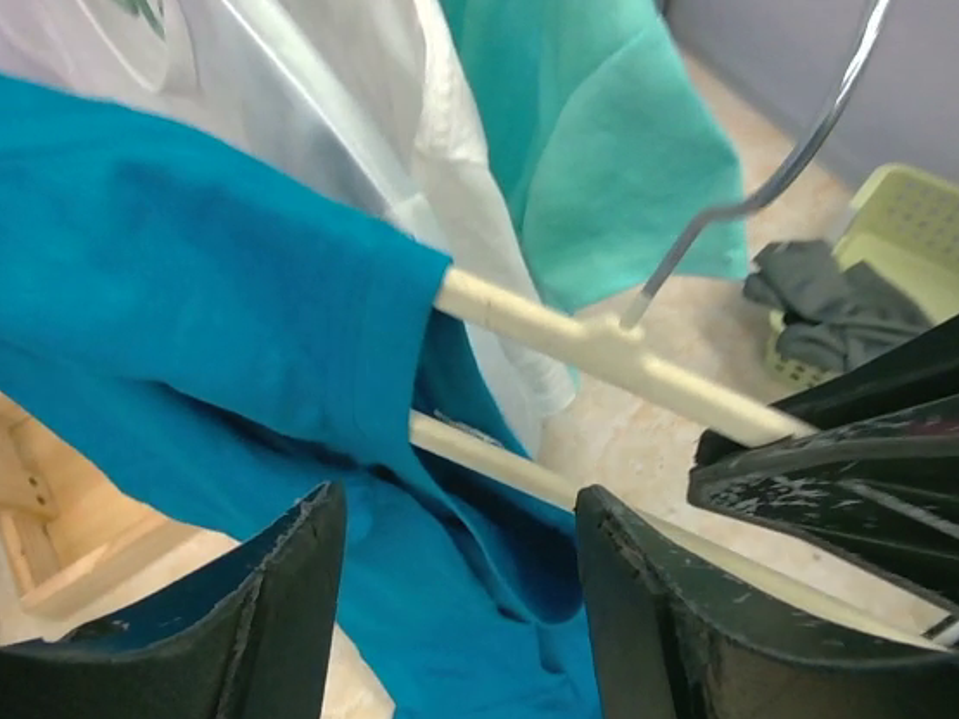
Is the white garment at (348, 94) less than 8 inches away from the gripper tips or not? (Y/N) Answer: Y
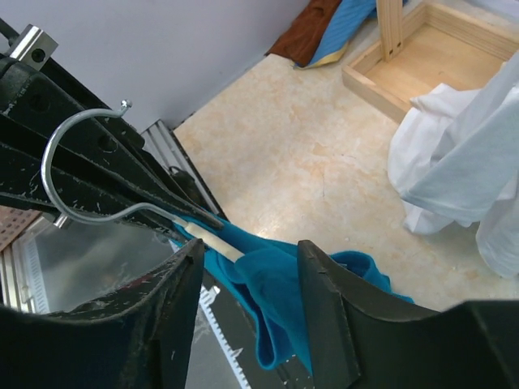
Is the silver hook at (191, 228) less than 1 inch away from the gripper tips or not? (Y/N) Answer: N
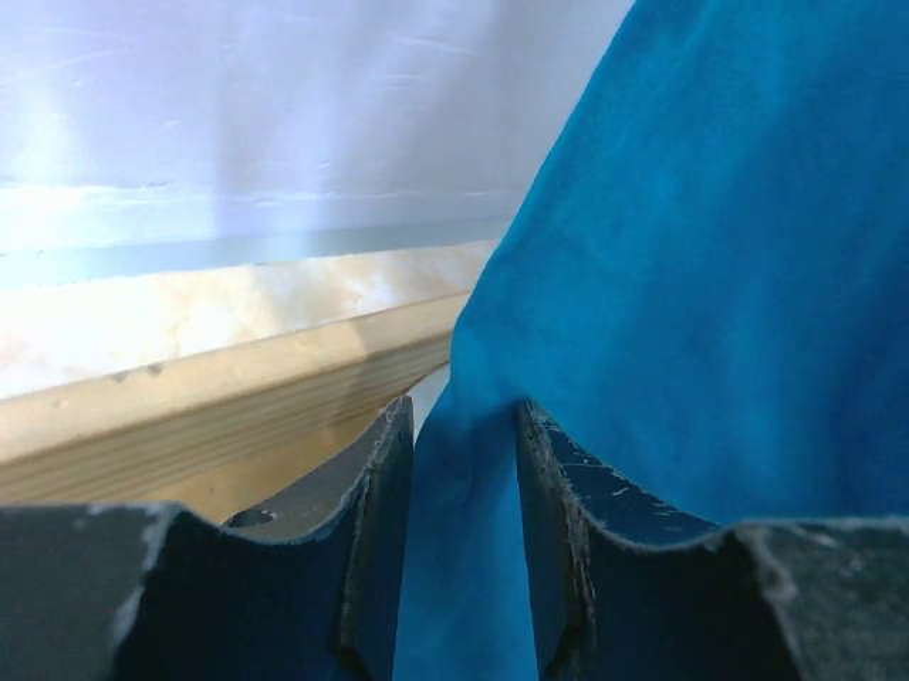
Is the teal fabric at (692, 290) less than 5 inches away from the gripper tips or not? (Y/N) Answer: Y
